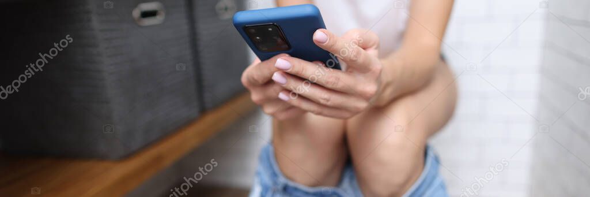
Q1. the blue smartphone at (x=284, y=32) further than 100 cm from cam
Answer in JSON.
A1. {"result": false}

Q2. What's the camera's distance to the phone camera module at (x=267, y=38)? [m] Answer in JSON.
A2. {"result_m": 0.636}

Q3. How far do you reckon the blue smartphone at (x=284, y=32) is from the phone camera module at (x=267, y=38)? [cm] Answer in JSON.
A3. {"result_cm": 2.1}

